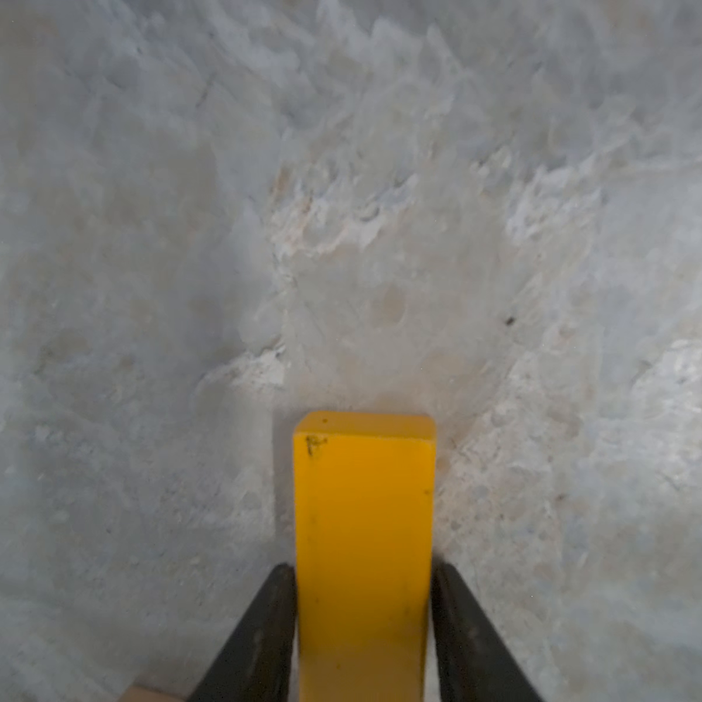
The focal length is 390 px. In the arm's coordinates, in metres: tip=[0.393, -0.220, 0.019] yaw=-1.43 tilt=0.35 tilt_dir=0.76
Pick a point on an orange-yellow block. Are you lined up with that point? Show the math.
Orange-yellow block: pixel (363, 516)
Spot straight below the gripper: (367, 579)
Gap right in the image ≈ 0.002 m
Gap up in the image ≈ 0.023 m
Image right, in the arm's axes = (cos(yaw), sin(yaw)) = (cos(-1.43), sin(-1.43)) = (0.140, -0.990)
Image up, in the arm's axes = (-sin(yaw), cos(yaw)) = (0.990, 0.140)
Move = gap right · image right + gap up · image up = 0.002 · (0.140, -0.990) + 0.023 · (0.990, 0.140) = (0.023, 0.001) m
Goal = tip + move = (0.393, -0.220) + (0.023, 0.001) = (0.416, -0.219) m
Length of the move = √(0.023² + 0.001²) = 0.023 m
Lined up (within 0.02 m)? 0.023 ≥ 0.02, so no
